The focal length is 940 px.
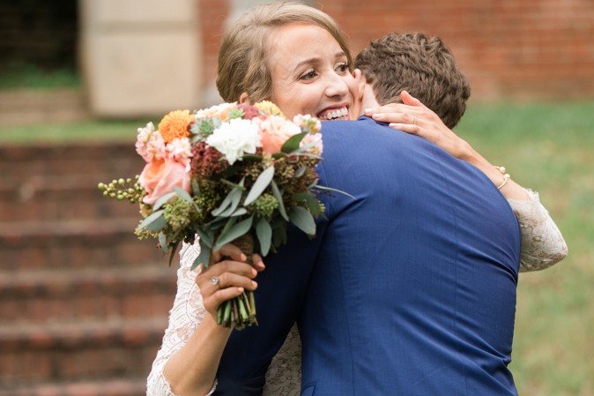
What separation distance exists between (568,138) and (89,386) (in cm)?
445

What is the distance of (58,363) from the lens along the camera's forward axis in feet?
16.1

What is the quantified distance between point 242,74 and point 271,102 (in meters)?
0.16

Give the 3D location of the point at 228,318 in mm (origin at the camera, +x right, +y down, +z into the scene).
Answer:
(-118, 209, 1641)

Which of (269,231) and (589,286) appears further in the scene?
(589,286)

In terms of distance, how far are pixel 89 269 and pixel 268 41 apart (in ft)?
12.6

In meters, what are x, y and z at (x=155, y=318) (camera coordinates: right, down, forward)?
(-0.77, 0.66, 5.19)

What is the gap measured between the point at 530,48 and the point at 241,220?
8.27 m

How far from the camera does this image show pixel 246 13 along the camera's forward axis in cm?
204

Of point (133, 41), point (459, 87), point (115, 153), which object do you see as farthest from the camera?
point (133, 41)

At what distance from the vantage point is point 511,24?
9.32 m

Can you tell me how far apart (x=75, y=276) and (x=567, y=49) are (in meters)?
6.00

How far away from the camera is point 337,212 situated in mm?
1662

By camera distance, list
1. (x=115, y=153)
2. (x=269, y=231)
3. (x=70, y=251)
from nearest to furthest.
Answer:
(x=269, y=231)
(x=70, y=251)
(x=115, y=153)

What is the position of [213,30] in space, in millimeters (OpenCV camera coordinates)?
(-805, -1622, 9178)

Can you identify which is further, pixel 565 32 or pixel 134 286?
pixel 565 32

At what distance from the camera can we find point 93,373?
492 centimetres

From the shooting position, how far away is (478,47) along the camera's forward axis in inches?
367

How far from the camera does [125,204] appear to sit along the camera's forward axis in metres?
6.15

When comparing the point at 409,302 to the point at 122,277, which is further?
the point at 122,277

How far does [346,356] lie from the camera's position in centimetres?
167

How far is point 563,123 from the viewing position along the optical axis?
7.96 meters

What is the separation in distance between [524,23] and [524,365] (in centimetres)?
541
